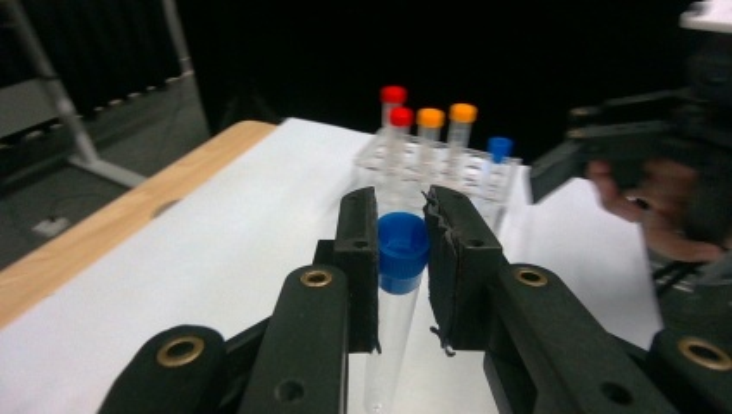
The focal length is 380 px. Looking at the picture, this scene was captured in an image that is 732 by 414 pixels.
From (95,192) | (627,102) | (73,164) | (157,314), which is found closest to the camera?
(627,102)

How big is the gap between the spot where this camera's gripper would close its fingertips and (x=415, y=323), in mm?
222

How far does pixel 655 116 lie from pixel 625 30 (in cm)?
65.0

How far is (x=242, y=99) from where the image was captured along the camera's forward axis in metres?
1.492

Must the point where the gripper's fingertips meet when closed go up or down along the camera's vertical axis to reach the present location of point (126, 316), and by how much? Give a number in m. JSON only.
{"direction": "down", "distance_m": 0.085}

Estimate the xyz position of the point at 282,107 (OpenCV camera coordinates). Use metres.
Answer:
(-0.324, -0.387, 1.450)

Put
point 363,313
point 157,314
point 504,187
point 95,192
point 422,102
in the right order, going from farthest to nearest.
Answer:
point 95,192, point 422,102, point 504,187, point 157,314, point 363,313

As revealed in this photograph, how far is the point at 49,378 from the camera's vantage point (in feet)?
0.892

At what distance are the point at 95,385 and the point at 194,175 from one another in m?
0.306

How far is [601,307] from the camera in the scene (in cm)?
33.0

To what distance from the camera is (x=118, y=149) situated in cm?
174.6

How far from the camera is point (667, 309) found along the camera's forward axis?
3.459ft

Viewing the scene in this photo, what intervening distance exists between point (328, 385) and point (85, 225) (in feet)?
1.652

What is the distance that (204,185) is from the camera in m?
0.468

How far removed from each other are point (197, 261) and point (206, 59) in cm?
122.2

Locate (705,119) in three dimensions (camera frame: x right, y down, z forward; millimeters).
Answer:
(184, -48, 201)

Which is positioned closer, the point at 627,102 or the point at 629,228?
the point at 627,102

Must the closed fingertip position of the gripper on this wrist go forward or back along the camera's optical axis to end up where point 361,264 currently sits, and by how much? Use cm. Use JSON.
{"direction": "back", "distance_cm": 3.8}

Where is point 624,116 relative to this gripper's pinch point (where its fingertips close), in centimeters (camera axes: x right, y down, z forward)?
(15.3, -6.5, 12.1)

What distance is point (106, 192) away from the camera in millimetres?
1470

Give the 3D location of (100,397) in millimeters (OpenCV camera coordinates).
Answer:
(-187, 134, 263)

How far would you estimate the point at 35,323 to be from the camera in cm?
30.8

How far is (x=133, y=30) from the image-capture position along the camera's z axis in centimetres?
205.8

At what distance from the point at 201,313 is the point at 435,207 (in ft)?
0.951

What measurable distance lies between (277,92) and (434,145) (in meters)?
1.180

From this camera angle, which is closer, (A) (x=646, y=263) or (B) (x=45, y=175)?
(A) (x=646, y=263)

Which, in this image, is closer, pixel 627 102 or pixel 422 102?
pixel 627 102
